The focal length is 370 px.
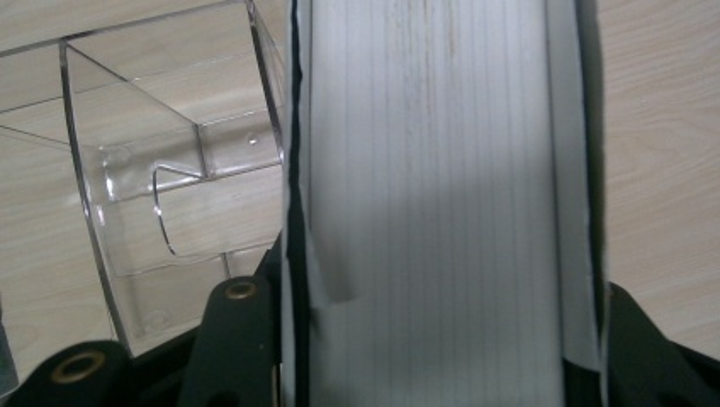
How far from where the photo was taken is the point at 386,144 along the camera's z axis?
69 millimetres

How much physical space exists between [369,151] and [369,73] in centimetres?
1.5

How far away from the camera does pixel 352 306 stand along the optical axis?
0.068 metres

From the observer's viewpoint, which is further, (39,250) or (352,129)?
(39,250)

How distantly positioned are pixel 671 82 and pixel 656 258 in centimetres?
13.4

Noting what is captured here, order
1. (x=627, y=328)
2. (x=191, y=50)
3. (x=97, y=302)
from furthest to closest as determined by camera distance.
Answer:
(x=97, y=302) > (x=191, y=50) > (x=627, y=328)

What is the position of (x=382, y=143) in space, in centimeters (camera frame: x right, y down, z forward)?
(0.4, -1.1, 6.9)

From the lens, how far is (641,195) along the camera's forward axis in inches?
10.74

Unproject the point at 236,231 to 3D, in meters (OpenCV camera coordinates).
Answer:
(-0.090, 0.020, 0.268)

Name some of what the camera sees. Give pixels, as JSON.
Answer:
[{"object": "clear holder", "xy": [128, 178]}]

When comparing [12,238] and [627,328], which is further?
[12,238]

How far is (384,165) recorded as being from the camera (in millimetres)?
69

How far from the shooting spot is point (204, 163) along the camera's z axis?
27.0 cm

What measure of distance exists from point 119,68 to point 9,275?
0.202 meters

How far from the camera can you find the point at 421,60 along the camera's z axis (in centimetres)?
7.0

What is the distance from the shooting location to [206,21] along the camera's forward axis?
150mm

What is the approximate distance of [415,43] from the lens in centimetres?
7.0
